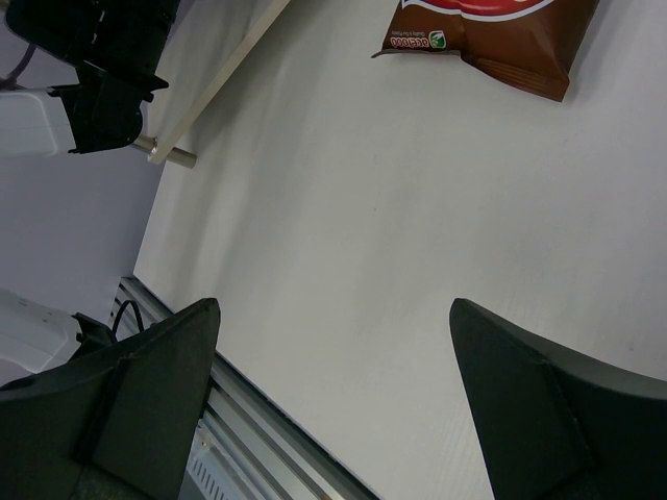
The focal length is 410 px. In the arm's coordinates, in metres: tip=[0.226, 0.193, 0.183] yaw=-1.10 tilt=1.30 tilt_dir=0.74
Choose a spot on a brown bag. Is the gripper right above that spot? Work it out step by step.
Brown bag: at (524, 42)
Spot straight below the gripper: (515, 342)
Gap right in the image ≈ 0.049 m
Gap up in the image ≈ 0.183 m
Image right, in the arm's axes = (cos(yaw), sin(yaw)) = (cos(-1.10), sin(-1.10)) = (0.454, -0.891)
Image up, in the arm's axes = (-sin(yaw), cos(yaw)) = (0.891, 0.454)
Move = gap right * image right + gap up * image up = 0.049 * (0.454, -0.891) + 0.183 * (0.891, 0.454) = (0.185, 0.039) m
Goal = tip + move = (0.226, 0.193) + (0.185, 0.039) = (0.411, 0.232) m
Length of the move = sqrt(0.185^2 + 0.039^2) = 0.189 m
Lined up (within 0.02 m)? 0.189 >= 0.02, so no
